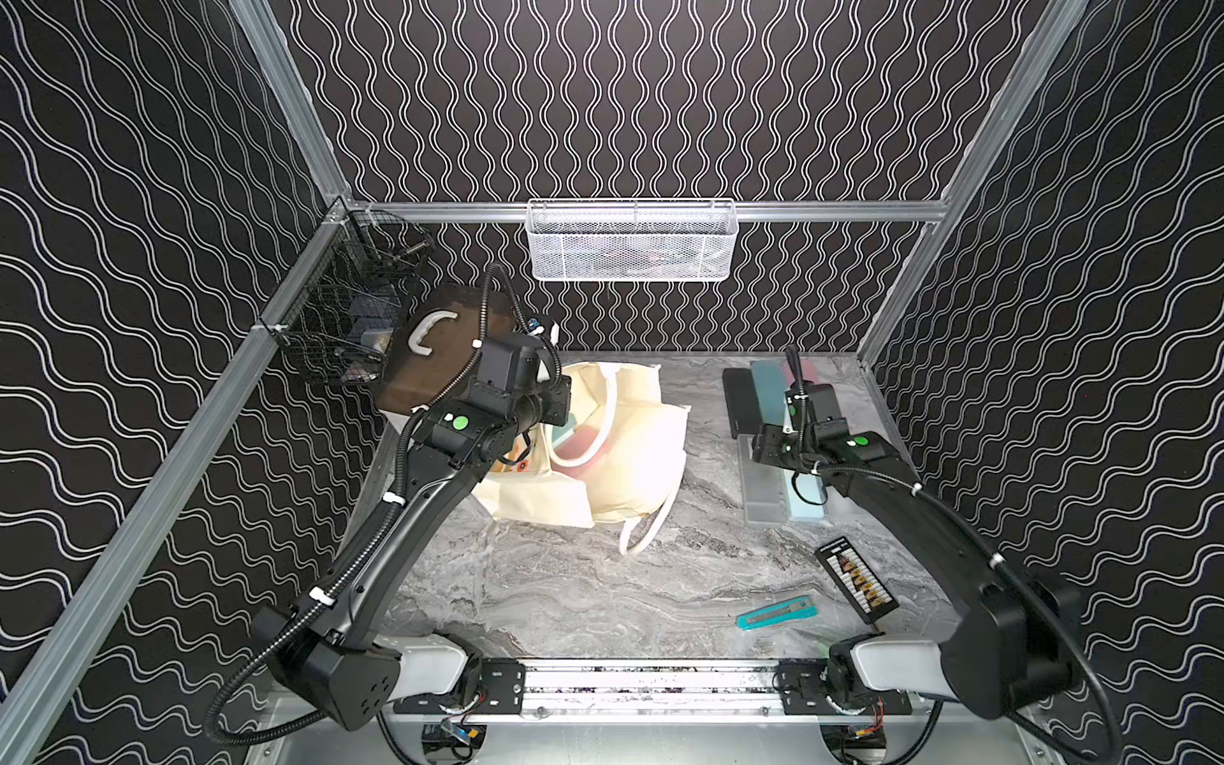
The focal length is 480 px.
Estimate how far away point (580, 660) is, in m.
0.788
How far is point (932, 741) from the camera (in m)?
0.697
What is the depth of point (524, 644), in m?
0.806
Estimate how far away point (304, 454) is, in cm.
84.4
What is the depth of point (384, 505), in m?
0.443
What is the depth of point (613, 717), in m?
0.748
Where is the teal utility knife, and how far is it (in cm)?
(786, 610), 83.1 cm
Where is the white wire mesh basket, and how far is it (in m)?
(563, 239), 0.864 m
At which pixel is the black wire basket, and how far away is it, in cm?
(343, 321), 94.7 cm
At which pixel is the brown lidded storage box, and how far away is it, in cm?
(442, 329), 101.3 cm
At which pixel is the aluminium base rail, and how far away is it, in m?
(574, 684), 0.768 m
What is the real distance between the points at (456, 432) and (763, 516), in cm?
67.4
